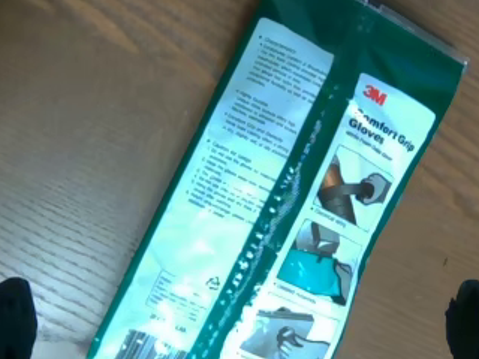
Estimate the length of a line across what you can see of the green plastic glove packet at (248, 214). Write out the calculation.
Actual span ≈ 13.0 cm
Opposite edges: (174, 178), (362, 270)
Span in the image = √((362 − 174)² + (270 − 178)²) = 209 px
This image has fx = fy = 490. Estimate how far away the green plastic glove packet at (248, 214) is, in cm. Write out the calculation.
Distance = focal length × actual span ÷ span in the image = 490 × 13.0 ÷ 209 = 30.5 cm
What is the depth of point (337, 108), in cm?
28.8
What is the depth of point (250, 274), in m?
0.28
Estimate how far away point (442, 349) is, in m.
0.34
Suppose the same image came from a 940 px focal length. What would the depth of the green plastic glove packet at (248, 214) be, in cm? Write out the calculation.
Distance = focal length × actual span ÷ span in the image = 940 × 13.0 ÷ 209 = 58.5 cm
